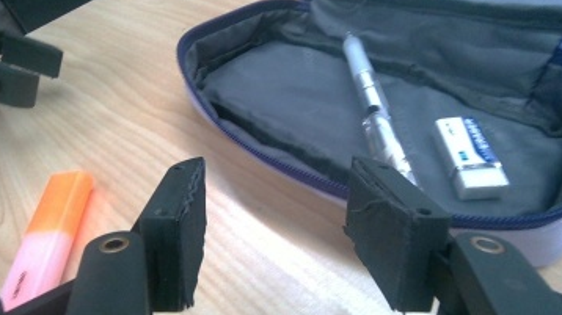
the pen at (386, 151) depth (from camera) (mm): 157
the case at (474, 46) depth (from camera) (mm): 190
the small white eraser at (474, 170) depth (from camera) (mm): 149
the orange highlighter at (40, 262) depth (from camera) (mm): 162
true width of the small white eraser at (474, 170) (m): 0.02
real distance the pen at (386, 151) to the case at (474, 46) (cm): 9
